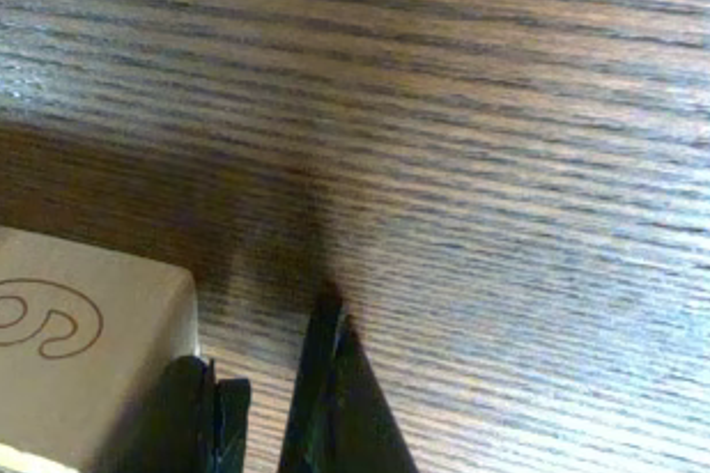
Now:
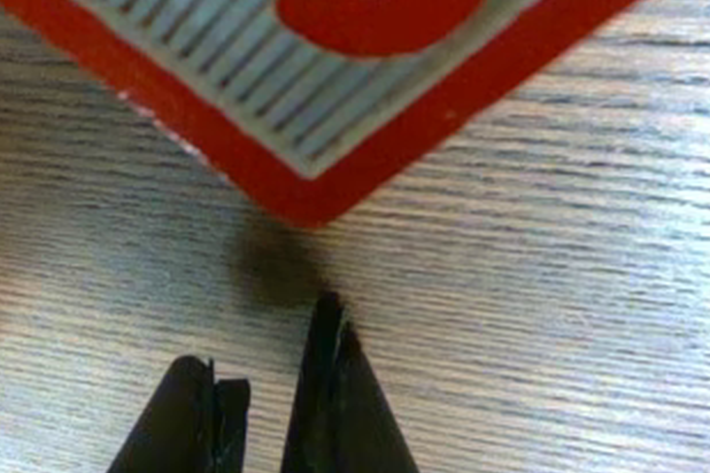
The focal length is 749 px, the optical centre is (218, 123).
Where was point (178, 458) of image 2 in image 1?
on the gripper
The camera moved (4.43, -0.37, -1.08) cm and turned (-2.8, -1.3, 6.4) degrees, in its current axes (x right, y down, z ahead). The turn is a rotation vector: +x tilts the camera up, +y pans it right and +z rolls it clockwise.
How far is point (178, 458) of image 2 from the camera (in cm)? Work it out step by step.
Same point in image 1: it moves with the camera, so can't triangulate
Estimated depth ≈ 6.5 cm
